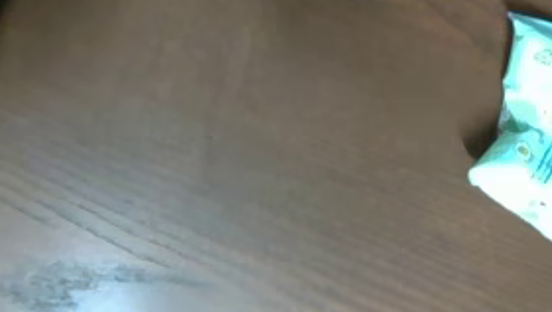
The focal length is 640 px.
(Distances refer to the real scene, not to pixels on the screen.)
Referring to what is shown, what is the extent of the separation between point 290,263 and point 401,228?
68 millimetres

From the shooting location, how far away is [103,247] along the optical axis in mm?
362

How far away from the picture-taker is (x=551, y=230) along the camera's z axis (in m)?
0.361

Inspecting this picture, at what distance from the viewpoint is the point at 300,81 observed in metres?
0.367

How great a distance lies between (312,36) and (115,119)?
0.398 feet

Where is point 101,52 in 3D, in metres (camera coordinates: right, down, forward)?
(-0.098, -0.058, 0.356)

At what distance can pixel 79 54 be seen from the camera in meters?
0.355

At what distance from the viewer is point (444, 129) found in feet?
1.235

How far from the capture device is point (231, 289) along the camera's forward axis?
37.0cm

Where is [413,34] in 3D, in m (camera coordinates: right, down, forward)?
(0.080, -0.071, 0.372)

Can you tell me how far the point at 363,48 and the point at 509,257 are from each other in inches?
5.97

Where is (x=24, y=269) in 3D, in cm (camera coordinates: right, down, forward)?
(-13.9, 6.2, 35.9)

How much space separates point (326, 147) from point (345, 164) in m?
0.015

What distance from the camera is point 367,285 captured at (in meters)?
0.377

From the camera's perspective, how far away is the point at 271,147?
1.206ft

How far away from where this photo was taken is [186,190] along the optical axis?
36.5 cm

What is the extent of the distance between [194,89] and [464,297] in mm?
199

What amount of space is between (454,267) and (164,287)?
0.553 ft
